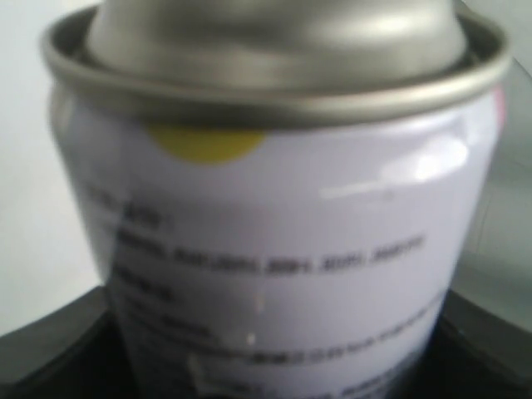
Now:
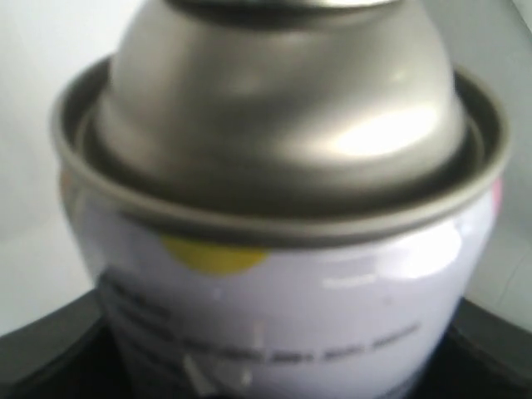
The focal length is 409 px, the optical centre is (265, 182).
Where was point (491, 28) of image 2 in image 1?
out of view
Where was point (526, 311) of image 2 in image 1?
[505, 249]
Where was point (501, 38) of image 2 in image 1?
out of view
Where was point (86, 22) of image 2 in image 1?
out of view
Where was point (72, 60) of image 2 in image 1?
out of view
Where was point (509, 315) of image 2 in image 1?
[491, 256]
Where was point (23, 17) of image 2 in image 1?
out of view
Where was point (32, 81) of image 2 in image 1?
out of view
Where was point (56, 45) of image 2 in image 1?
out of view
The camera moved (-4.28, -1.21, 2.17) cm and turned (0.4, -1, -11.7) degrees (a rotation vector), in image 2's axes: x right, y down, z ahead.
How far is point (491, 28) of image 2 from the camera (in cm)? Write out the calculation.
In image 1: out of view, so can't triangulate
Depth ≈ 60.2 cm
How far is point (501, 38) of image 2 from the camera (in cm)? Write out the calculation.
In image 1: out of view, so can't triangulate
Depth ≈ 59.8 cm
